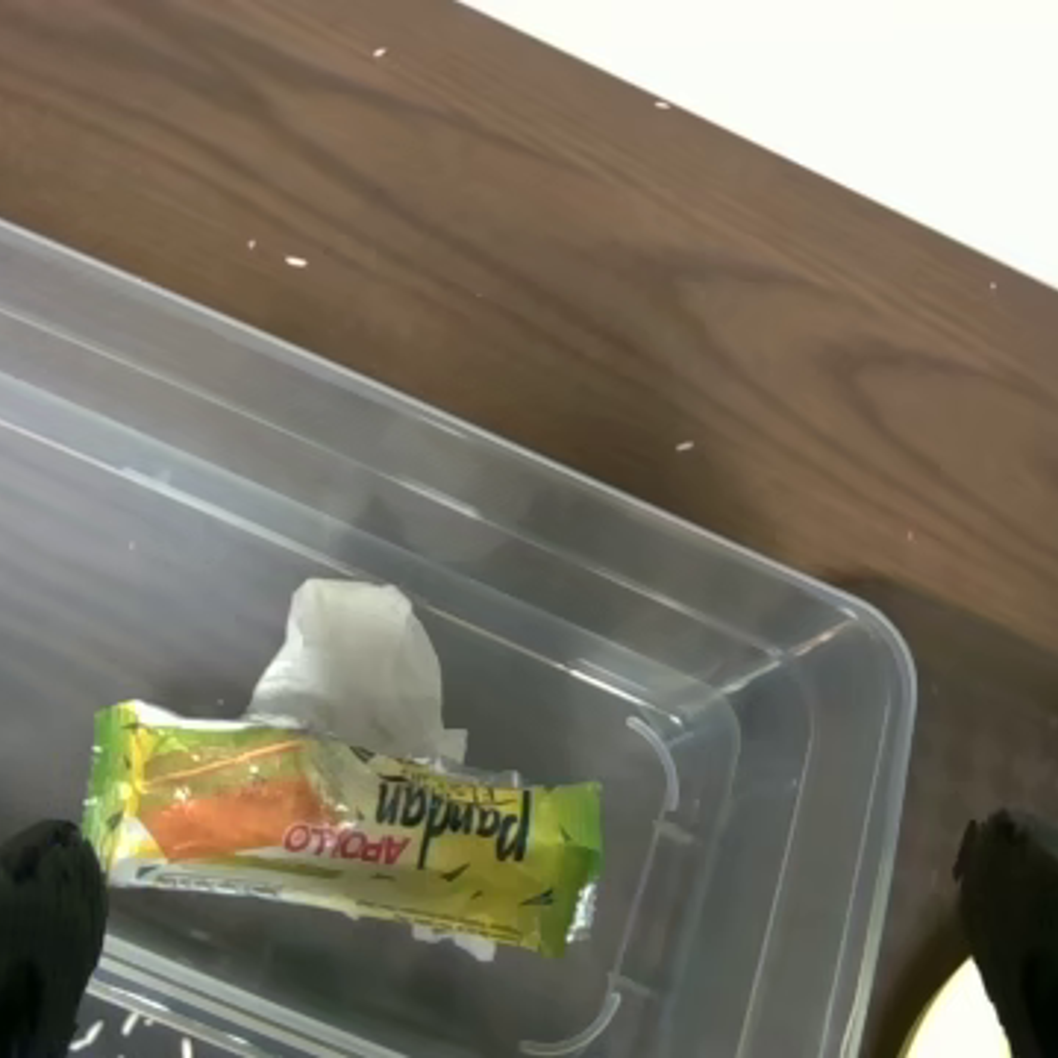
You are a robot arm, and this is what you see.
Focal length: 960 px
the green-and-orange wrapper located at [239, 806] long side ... 13 cm
